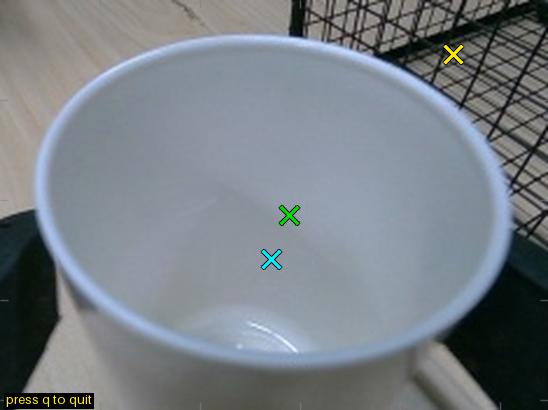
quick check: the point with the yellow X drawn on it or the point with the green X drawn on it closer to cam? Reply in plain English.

That's the point with the green X drawn on it.

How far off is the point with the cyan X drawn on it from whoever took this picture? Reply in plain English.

Close to 136 millimeters.

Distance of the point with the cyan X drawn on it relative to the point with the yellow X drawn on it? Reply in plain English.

roughly 221 millimeters

